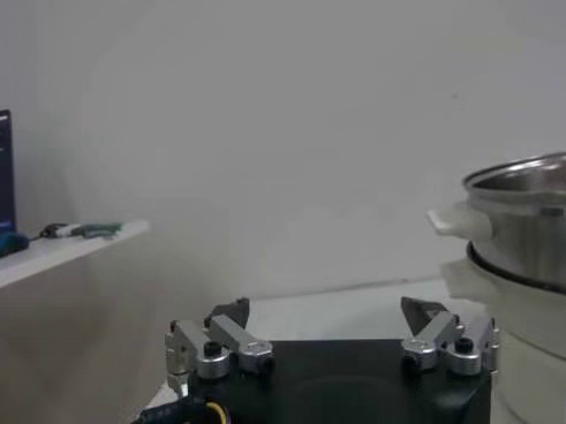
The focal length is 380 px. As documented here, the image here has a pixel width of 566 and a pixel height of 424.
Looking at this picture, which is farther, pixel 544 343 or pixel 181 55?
pixel 181 55

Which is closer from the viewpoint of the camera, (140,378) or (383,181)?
(383,181)

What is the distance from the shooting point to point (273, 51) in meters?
0.685

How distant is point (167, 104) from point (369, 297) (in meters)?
0.527

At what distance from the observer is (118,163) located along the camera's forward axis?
785 mm

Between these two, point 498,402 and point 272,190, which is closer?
point 498,402

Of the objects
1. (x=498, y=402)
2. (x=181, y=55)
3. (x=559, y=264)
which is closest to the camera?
(x=559, y=264)

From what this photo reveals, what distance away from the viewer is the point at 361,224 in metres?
0.714

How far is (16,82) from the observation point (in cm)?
79.6

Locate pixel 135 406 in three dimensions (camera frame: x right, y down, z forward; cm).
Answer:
(-34.2, 45.2, 89.4)

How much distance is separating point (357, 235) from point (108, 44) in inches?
23.65

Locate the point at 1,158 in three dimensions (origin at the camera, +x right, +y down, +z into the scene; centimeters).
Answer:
(-51.4, -9.8, 72.3)

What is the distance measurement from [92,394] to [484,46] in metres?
1.096

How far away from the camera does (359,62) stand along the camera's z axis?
65.9 centimetres

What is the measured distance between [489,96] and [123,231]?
0.640m

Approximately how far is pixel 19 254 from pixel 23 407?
0.650m

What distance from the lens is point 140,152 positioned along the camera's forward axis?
0.771 metres

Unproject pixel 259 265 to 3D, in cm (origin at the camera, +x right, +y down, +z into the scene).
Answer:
(-4.5, 10.8, 76.9)

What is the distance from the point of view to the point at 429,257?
70.2 centimetres

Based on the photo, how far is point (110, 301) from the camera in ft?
2.792

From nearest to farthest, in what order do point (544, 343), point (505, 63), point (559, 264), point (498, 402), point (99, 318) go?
1. point (559, 264)
2. point (544, 343)
3. point (498, 402)
4. point (505, 63)
5. point (99, 318)

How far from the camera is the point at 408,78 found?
64.7 cm

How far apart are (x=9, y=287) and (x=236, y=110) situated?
2.200ft
